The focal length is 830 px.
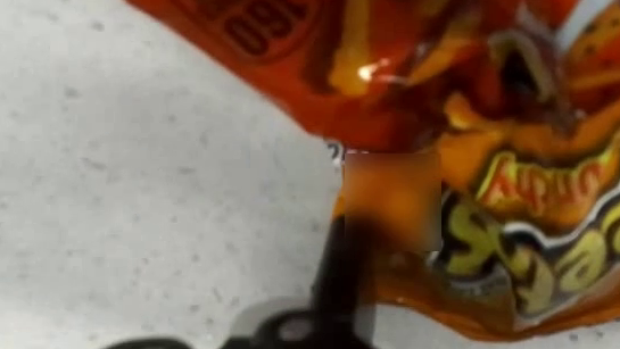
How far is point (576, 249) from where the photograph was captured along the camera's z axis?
12.4cm

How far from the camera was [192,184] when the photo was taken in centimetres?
18.9

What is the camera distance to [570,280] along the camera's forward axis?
0.416ft

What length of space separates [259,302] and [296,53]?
0.093 m

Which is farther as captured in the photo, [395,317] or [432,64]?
[395,317]

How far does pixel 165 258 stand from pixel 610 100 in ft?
0.386

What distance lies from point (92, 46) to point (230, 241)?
5.1cm

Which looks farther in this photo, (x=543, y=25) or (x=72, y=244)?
(x=72, y=244)

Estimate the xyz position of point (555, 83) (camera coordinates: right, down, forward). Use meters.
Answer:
(0.034, -0.013, 0.113)

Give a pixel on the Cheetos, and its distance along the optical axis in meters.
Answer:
(580,46), 0.109 meters

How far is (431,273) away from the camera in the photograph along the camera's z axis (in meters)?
0.142

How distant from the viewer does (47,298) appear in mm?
212

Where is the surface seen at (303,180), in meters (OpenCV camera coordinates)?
(-0.001, 0.001, 0.183)

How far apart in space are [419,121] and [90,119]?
0.088m

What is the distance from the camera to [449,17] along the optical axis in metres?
0.114

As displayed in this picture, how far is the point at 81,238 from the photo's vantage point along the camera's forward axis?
0.664 ft

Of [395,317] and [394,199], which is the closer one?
[394,199]

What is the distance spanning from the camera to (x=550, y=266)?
0.411 feet
